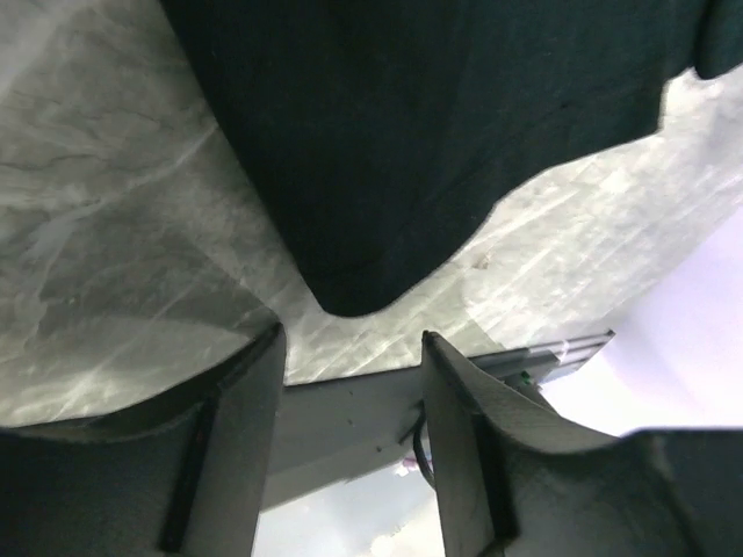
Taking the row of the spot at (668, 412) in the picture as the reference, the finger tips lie above it.
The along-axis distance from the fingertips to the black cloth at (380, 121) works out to 12 millimeters.
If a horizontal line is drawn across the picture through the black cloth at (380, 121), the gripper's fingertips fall below it.
